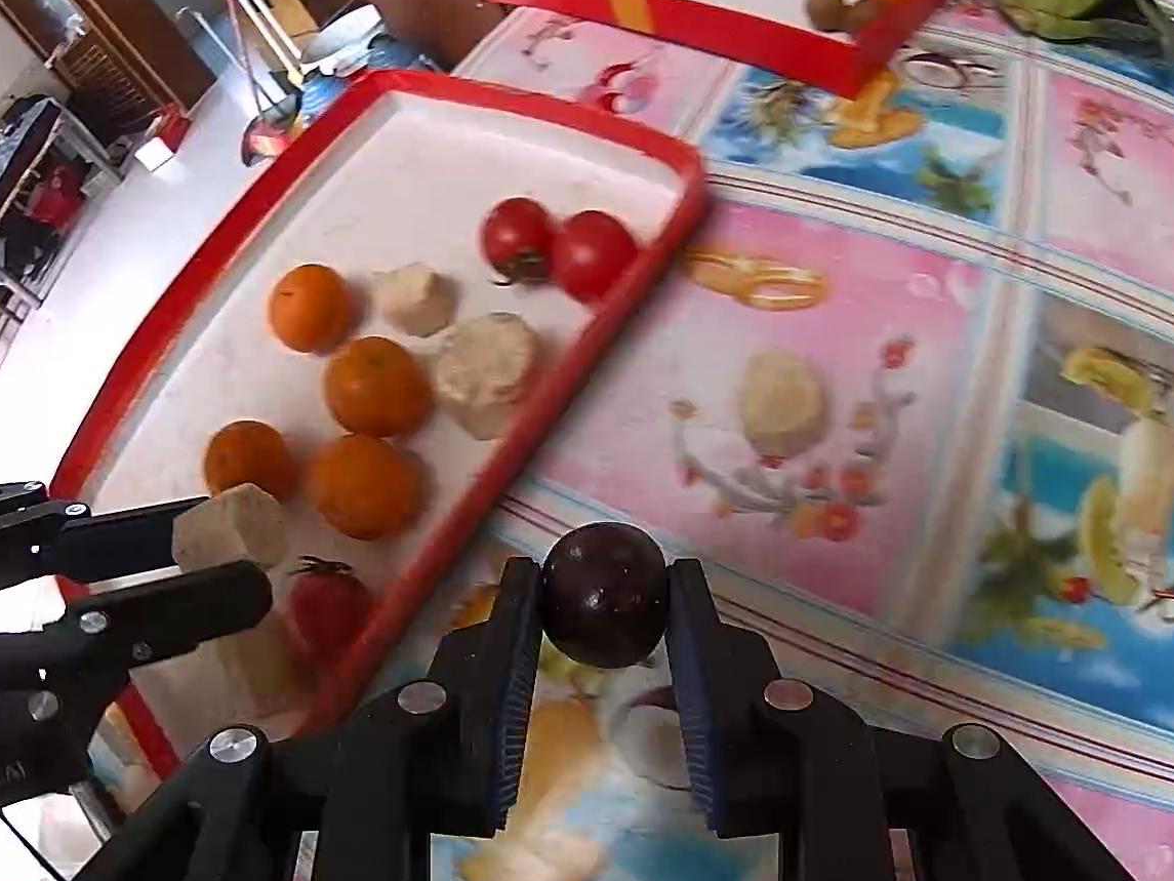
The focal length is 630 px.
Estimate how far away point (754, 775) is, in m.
0.069
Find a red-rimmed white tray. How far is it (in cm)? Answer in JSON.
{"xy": [396, 178], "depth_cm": 28.2}
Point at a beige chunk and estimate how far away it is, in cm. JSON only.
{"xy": [487, 363], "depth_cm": 19.4}
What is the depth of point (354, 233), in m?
0.273
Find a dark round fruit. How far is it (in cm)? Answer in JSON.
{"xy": [607, 571], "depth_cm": 11.2}
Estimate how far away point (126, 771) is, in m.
0.192
